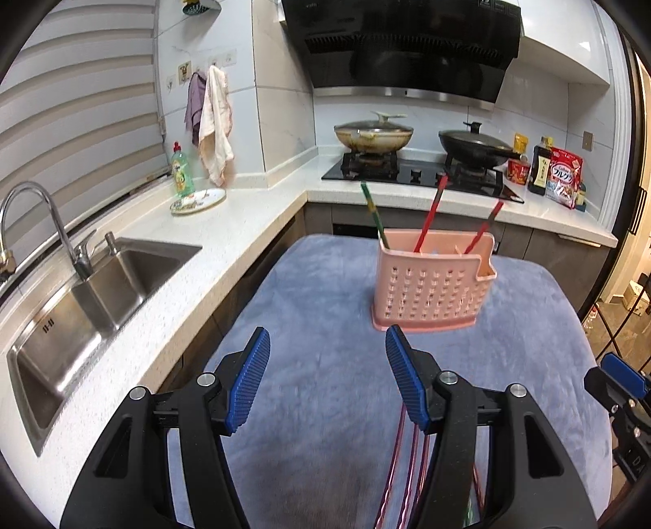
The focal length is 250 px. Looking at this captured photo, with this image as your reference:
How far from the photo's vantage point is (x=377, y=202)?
0.743 meters

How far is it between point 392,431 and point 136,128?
1140 mm

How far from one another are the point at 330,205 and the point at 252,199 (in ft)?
0.828

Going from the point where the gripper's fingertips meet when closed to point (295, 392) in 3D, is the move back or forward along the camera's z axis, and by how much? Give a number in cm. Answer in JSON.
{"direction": "forward", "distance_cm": 16.8}

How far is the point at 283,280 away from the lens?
494 mm

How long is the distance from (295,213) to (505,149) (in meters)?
0.774

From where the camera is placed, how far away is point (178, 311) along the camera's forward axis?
34.6 centimetres

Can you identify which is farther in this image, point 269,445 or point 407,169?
point 407,169

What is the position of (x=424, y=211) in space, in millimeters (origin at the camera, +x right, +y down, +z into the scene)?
(306, -163, 725)

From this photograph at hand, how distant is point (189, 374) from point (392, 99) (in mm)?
1317

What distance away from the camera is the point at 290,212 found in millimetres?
686

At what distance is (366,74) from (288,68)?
14.03 inches

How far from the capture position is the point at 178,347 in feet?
1.039

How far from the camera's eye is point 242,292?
0.514m

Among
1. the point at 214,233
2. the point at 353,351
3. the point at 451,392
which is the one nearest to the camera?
the point at 451,392

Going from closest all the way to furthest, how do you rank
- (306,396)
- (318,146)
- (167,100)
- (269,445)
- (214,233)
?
1. (269,445)
2. (306,396)
3. (214,233)
4. (167,100)
5. (318,146)

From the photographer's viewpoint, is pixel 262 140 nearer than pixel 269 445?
No

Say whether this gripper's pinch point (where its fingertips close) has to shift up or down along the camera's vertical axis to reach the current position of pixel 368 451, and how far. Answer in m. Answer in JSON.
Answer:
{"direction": "down", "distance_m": 0.183}

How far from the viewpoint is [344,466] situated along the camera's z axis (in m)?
0.215

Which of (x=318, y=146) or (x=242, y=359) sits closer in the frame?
(x=242, y=359)

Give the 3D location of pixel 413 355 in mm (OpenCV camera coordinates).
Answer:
(35, 36, 91)

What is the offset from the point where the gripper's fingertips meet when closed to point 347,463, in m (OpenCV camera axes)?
(0.024, 0.192, 0.087)

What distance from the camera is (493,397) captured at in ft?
0.201

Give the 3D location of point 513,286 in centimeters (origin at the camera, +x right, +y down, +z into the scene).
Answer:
(41.2, 4.9, 43.9)

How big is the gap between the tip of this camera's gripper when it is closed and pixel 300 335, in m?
0.264

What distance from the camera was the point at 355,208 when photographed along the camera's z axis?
2.570ft

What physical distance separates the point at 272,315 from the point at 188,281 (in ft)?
0.555
